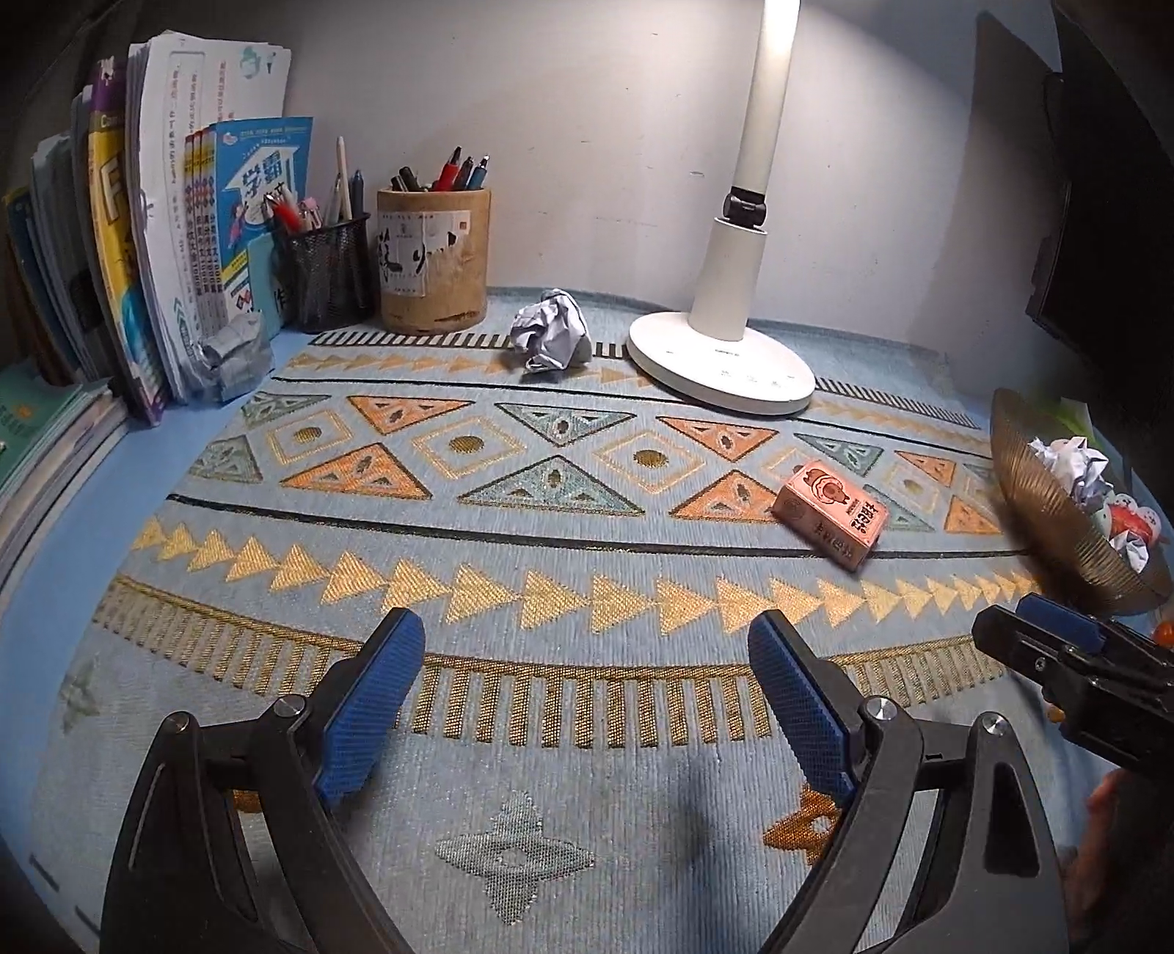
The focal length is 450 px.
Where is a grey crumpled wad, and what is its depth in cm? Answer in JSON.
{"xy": [231, 360], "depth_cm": 23.6}
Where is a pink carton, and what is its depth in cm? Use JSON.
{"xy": [833, 514], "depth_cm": 19.7}
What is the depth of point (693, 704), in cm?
14.3
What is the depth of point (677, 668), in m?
0.154
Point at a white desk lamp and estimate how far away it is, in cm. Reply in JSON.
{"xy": [723, 360], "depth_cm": 32.3}
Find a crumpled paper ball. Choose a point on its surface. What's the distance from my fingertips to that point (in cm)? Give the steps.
Where the fingertips would meet: pixel (580, 607), depth ≈ 13.1 cm
Crumpled paper ball: pixel (551, 335), depth ≈ 29.1 cm
Forward = object depth − fingertip depth = 29.1 − 13.1 = 16.0 cm
Right of the fingertips ≈ -2.0 cm
Down from the fingertips ≈ -13.9 cm
Straight-line distance = √(forward² + right² + down²) = √(16.0² + (-2.0)² + (-13.9)²) = 21.3 cm
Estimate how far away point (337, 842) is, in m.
0.041
